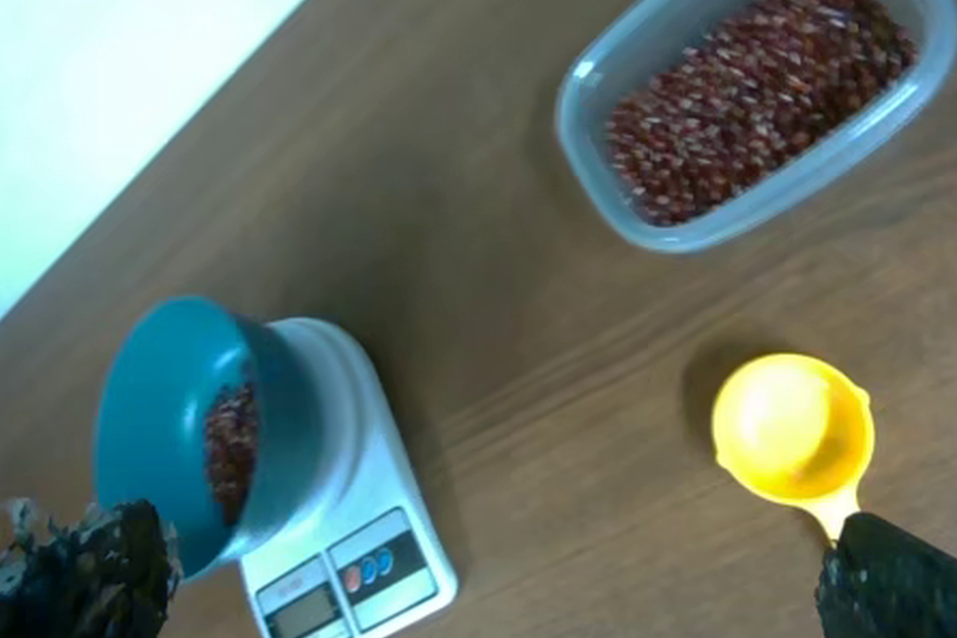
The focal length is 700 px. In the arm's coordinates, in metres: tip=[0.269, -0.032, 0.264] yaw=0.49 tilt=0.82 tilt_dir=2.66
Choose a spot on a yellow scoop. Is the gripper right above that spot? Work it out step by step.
Yellow scoop: pixel (790, 417)
Where the gripper would land: (806, 474)
Error right in the image ≈ -0.005 m
Error up in the image ≈ 0.024 m
Image right, in the arm's axes = (cos(yaw), sin(yaw)) = (cos(0.49), sin(0.49)) = (0.882, 0.471)
Image up, in the arm's axes = (-sin(yaw), cos(yaw)) = (-0.471, 0.882)
Move = error right × image right + error up × image up = -0.005 × (0.882, 0.471) + 0.024 × (-0.471, 0.882) = (-0.016, 0.019) m
New position = tip + move = (0.269, -0.032) + (-0.016, 0.019) = (0.253, -0.013) m
Distance to move = √((-0.016)² + 0.019²) = 0.025 m
Lined up (within 0.02 m)? 0.025 ≥ 0.02, so no
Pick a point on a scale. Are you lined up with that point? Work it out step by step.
Scale: pixel (350, 576)
Where the gripper would land: (806, 474)
Error right in the image ≈ -0.268 m
Error up in the image ≈ -0.068 m
Image right, in the arm's axes = (cos(yaw), sin(yaw)) = (cos(0.49), sin(0.49)) = (0.882, 0.471)
Image up, in the arm's axes = (-sin(yaw), cos(yaw)) = (-0.471, 0.882)
Move = error right × image right + error up × image up = -0.268 × (0.882, 0.471) + (-0.068) × (-0.471, 0.882) = (-0.204, -0.186) m
New position = tip + move = (0.269, -0.032) + (-0.204, -0.186) = (0.065, -0.218) m
Distance to move = √((-0.204)² + (-0.186)²) = 0.276 m
Lined up (within 0.02 m)? 0.276 ≥ 0.02, so no
